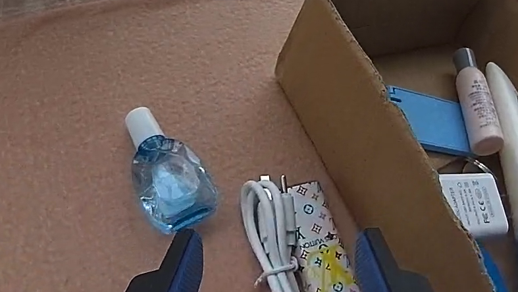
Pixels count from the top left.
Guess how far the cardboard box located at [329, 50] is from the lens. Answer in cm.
15.9 centimeters
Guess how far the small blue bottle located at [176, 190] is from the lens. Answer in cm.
14.8 centimeters
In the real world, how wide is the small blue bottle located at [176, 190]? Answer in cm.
2.7 centimeters
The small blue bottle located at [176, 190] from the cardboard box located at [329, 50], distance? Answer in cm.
8.1 centimeters
